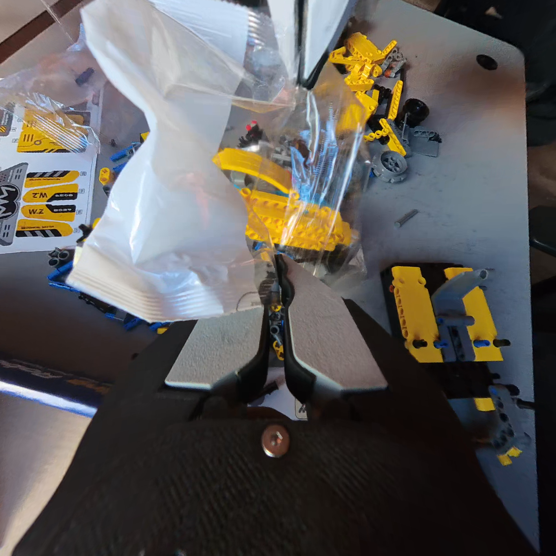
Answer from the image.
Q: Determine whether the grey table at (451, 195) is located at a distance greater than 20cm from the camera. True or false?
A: true
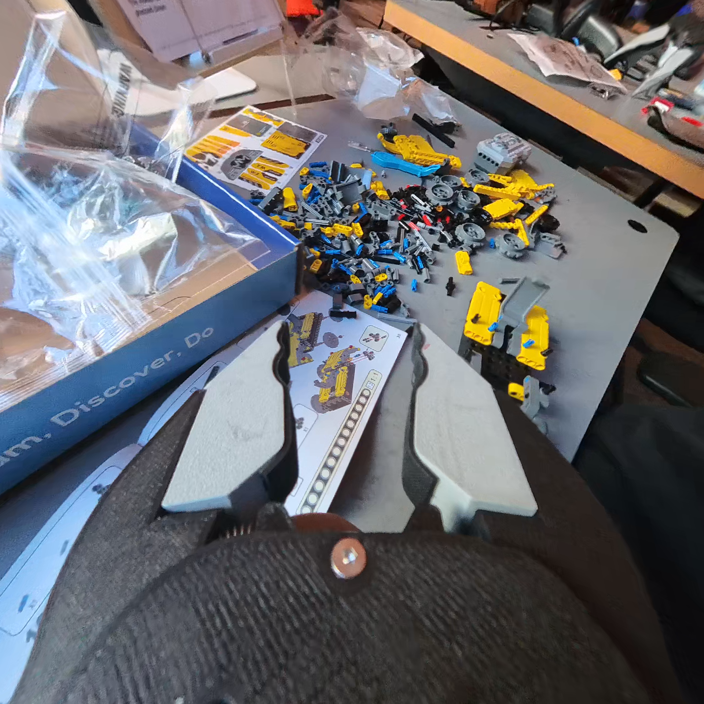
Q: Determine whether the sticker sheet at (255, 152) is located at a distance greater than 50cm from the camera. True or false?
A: false
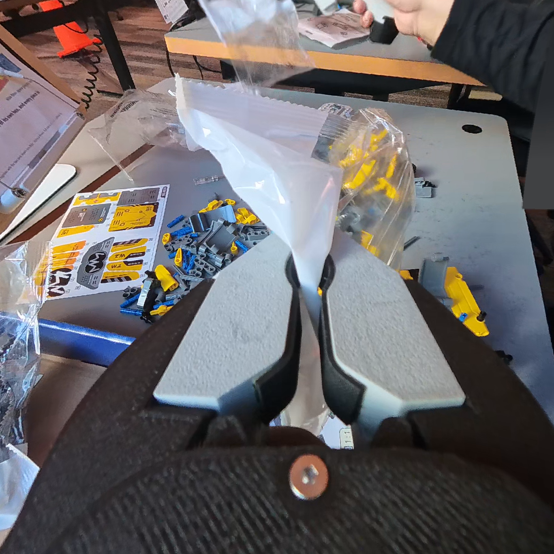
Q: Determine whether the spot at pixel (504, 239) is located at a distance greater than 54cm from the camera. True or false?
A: false
